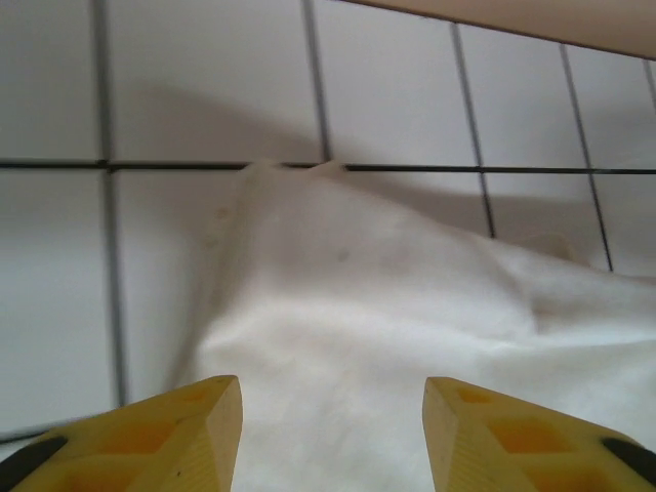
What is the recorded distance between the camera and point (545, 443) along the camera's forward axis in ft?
0.23

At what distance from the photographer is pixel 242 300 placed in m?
0.15

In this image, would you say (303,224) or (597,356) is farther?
(597,356)

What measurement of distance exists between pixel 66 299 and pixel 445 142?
0.674 feet

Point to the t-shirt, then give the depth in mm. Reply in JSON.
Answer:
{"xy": [390, 328], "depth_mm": 164}

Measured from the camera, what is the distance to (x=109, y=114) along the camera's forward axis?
0.17 metres

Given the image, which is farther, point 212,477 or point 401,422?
point 401,422

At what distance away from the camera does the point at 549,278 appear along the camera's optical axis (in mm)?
180

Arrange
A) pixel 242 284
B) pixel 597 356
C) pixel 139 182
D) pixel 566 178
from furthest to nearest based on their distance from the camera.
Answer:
pixel 566 178 → pixel 597 356 → pixel 139 182 → pixel 242 284

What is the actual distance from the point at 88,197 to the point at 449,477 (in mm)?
161

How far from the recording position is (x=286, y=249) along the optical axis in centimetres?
15.3

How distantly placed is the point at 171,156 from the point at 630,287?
215 mm

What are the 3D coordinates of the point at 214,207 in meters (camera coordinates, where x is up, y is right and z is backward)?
(0.018, -0.050, -0.181)

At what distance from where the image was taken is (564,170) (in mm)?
273

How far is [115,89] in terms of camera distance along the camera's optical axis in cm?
17.3

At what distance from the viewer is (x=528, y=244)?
0.25 metres

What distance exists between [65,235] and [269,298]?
0.279 feet

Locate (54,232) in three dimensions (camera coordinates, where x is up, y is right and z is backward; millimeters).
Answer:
(6, -105, -156)
